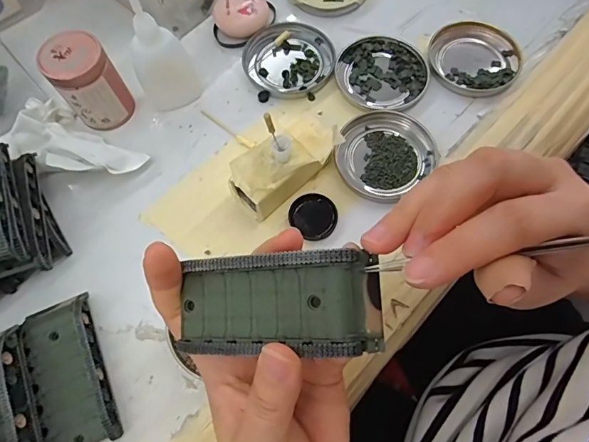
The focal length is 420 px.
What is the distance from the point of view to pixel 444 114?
350 millimetres

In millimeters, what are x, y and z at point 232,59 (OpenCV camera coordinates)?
(-55, -145, 382)

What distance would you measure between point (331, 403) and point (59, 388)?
0.568ft

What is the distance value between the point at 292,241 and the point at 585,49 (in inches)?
13.97

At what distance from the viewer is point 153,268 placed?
19.3 cm

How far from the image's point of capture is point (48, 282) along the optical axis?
311 millimetres

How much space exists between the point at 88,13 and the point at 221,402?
0.385 m

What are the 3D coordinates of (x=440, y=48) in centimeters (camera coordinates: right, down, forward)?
(13.4, -15.7, 38.0)

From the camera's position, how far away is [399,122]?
0.344 metres

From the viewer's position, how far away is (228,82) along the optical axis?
0.373 metres

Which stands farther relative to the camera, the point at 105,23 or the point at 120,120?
the point at 105,23

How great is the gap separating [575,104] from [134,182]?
0.371 meters

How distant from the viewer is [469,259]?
15.6 cm

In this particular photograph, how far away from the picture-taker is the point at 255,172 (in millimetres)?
300

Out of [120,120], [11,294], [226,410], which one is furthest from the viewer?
[120,120]

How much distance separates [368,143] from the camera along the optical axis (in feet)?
1.128

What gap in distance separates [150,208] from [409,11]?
299mm

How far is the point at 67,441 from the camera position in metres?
0.262

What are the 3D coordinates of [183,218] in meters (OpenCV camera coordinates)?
(-0.083, -0.002, 0.323)

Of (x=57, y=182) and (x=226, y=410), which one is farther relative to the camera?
(x=57, y=182)

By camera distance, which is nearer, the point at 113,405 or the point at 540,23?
the point at 113,405

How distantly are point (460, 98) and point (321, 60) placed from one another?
0.126 metres

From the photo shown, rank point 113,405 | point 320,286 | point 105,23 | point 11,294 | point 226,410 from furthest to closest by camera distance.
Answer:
1. point 105,23
2. point 11,294
3. point 113,405
4. point 226,410
5. point 320,286
